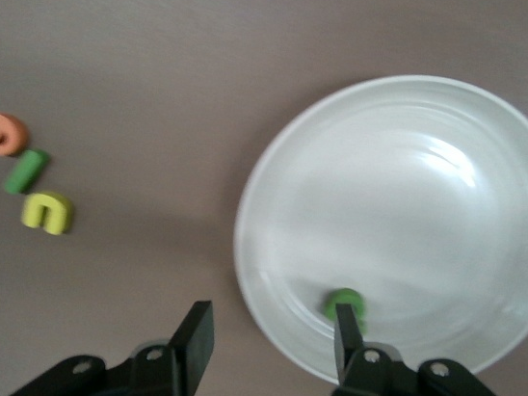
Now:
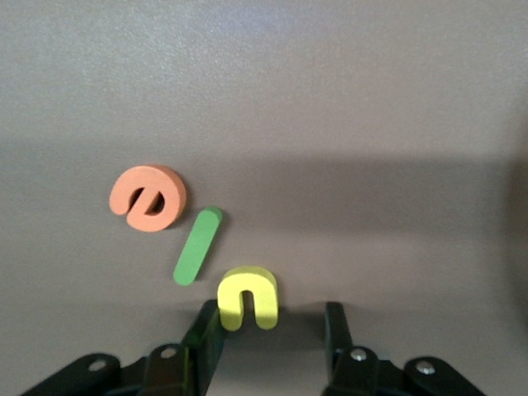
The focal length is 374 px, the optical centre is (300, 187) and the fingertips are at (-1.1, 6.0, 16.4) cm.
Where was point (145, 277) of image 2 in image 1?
out of view
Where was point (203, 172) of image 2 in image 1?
[43, 127]
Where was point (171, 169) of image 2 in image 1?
[17, 119]
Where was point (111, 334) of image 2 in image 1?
out of view
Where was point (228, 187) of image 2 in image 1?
[58, 140]
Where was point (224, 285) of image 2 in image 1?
[32, 199]
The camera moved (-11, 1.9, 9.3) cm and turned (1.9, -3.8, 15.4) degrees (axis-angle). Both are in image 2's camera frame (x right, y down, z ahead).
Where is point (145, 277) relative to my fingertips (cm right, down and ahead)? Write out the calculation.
Match in image 1: out of view, so can't triangulate
Estimated depth ≈ 15.3 cm
Right of the camera = (x − centre x) × depth ÷ focal length = (145 − 300) × 15.3 ÷ 374 = -6.3 cm
Down from the camera = (y − centre y) × depth ÷ focal length = (277 − 187) × 15.3 ÷ 374 = 3.7 cm
Offset = (right, down, depth) − fingertips = (-6.3, 3.7, 15.3) − (-1.1, 6.0, 16.4) = (-5.2, -2.3, -1.1) cm
Between the fingers? no
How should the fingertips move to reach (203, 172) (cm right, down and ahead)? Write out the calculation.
Match in image 1: (43, 127)
Lens distortion: small
With the camera's turn undone = (43, 127) rotated by (-1.9, 3.8, -15.4) degrees = (73, 206)
Parallax in x = 73 − 203 = -130 px
Pixels from centre = 73 − 300 = -227 px
Depth = (focal length × move right − pixels from centre × move ahead) ÷ parallax = (374 × (-11) − (-227) × 9.3) ÷ (-130) = (-4114 − (-2111.1)) ÷ (-130) = -2002.9 ÷ (-130) = 15.4 cm
Right of the camera = (x − centre x) × depth ÷ focal length = (203 − 300) × 15.4 ÷ 374 = -4.0 cm
Down from the camera = (y − centre y) × depth ÷ focal length = (172 − 187) × 15.4 ÷ 374 = -0.6 cm
Offset = (right, down, depth) − fingertips = (-4.0, -0.6, 15.4) − (-1.1, 6.0, 16.4) = (-2.9, -6.6, -1.0) cm
Between the fingers? no
